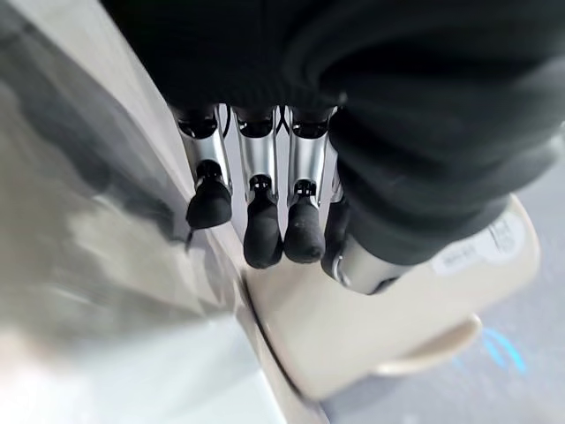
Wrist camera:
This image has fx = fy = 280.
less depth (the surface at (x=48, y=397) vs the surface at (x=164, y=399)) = the surface at (x=48, y=397)
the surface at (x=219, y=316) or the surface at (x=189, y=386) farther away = the surface at (x=219, y=316)
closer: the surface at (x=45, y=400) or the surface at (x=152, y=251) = the surface at (x=45, y=400)
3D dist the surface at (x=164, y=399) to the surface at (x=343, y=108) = 8.2 centimetres
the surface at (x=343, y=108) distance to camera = 6.2 centimetres
